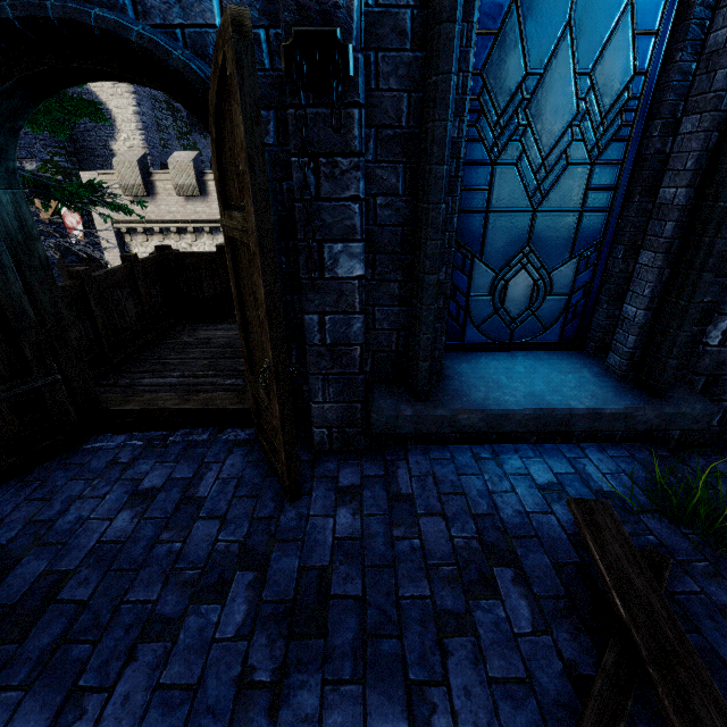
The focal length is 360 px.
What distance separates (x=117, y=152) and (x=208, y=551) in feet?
108

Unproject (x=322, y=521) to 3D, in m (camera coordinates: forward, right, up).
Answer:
(2.44, -0.28, -1.06)

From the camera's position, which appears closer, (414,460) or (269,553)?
(269,553)

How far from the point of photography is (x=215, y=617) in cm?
190

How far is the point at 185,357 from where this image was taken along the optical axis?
16.0ft

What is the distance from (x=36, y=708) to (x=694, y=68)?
4.88 m

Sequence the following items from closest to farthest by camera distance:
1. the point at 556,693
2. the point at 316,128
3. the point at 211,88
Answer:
1. the point at 556,693
2. the point at 211,88
3. the point at 316,128

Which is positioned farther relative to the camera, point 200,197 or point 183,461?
point 200,197

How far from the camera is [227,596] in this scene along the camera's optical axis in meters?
1.99

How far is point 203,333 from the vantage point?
564 centimetres

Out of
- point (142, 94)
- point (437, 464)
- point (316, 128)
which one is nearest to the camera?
point (316, 128)

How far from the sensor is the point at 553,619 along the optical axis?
188cm

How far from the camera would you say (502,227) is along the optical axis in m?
2.78

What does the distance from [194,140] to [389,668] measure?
41.2 meters

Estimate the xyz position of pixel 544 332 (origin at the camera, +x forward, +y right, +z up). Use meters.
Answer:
(3.15, 1.57, 0.27)

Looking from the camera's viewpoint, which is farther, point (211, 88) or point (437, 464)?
point (437, 464)

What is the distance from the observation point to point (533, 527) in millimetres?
2391

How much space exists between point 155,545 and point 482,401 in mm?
2366

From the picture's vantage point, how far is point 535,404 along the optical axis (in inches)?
103

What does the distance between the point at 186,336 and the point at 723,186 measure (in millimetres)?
5907

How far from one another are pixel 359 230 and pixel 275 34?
113cm

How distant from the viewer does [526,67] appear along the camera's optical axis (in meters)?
2.36

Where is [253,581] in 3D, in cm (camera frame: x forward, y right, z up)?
(207, -62, -124)
